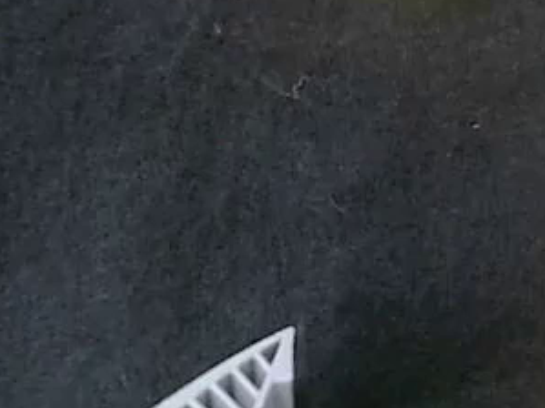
Judging from the image, how far is the surface at (334,285) from the surface at (334,177), in cm? Roughly is fine. Digits only.
Answer:
2
Range to the surface at (332,130), in cm? Roughly is fine. Digits only.
Answer:
14
Is the separation between the surface at (334,177) and the camera under 8.7cm? (yes/no)
Answer:
No
Camera-to-surface at (42,326) range, in cm? Roughly is fine. Digits only.
Answer:
14
Could you estimate how far the surface at (372,93) is from the camera, in cm? Roughly is fine. Digits only.
Answer:
14
